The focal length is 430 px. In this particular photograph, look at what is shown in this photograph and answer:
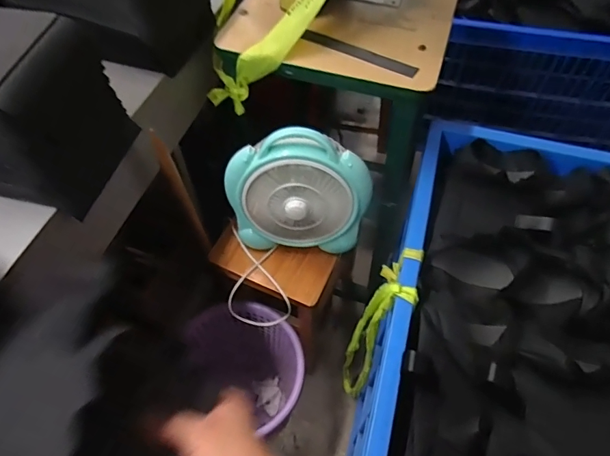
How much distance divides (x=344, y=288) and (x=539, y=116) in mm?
823

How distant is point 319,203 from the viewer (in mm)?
730

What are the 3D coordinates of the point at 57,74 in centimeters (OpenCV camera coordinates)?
(-26.8, -16.7, 46.7)

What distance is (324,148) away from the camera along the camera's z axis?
2.162 ft

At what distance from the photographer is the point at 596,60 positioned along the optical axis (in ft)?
3.757

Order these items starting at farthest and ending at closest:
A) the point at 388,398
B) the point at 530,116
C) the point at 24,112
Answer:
the point at 530,116
the point at 388,398
the point at 24,112

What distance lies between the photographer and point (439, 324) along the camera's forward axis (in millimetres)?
565

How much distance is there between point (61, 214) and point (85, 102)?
0.439 feet

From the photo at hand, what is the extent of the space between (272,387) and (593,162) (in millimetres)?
828

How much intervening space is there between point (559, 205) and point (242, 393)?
61.1cm

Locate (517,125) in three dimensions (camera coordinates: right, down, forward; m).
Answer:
(0.691, -0.335, 1.406)

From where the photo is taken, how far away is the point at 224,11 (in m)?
0.704

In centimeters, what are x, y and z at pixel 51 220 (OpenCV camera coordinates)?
(-28.6, -0.8, 48.7)

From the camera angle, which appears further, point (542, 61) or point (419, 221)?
point (542, 61)

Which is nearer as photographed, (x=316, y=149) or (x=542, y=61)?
(x=316, y=149)

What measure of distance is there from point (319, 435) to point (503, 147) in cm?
75.7

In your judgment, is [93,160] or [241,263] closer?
[93,160]

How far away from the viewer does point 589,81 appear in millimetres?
1189

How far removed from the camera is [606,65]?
1.147 m

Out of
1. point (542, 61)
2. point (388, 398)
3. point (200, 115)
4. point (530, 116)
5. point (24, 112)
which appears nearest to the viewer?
point (24, 112)

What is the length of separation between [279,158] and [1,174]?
0.361 m

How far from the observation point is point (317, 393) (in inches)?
42.20

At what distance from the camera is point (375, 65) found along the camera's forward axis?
2.059ft
